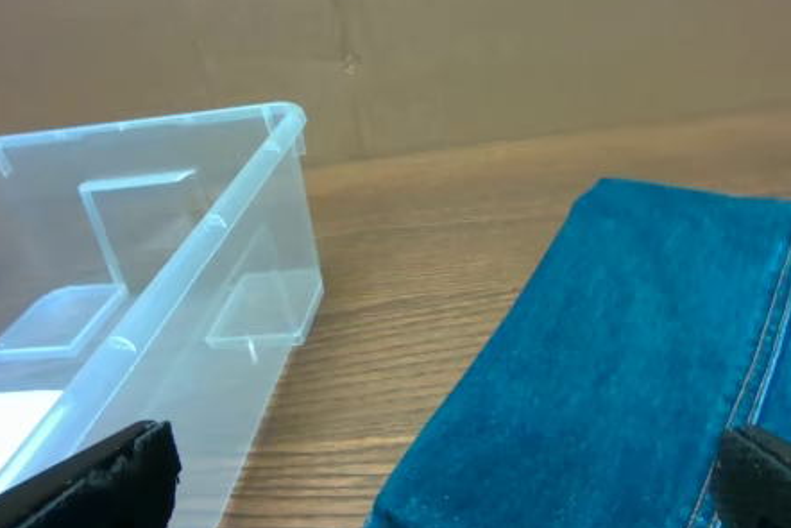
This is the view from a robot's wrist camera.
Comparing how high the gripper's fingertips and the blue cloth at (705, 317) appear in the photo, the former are lower.
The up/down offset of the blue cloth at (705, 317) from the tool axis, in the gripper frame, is 8 centimetres down.
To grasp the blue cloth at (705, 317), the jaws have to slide right.
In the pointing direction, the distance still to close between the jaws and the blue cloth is 17 centimetres.
